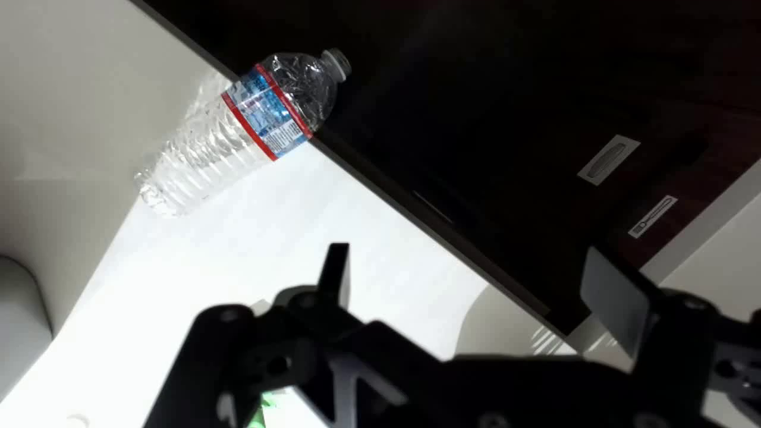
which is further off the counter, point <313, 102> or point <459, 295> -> point <313, 102>
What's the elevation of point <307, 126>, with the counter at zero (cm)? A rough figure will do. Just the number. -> 5
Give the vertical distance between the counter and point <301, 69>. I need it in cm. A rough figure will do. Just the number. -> 3
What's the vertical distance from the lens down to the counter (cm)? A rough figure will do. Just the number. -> 41
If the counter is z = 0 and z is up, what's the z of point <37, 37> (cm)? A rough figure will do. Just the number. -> 0
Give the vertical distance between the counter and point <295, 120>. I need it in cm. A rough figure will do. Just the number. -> 6
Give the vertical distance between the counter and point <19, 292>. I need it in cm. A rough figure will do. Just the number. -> 3
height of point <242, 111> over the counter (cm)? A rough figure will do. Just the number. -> 6
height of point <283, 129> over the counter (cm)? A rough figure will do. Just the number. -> 6
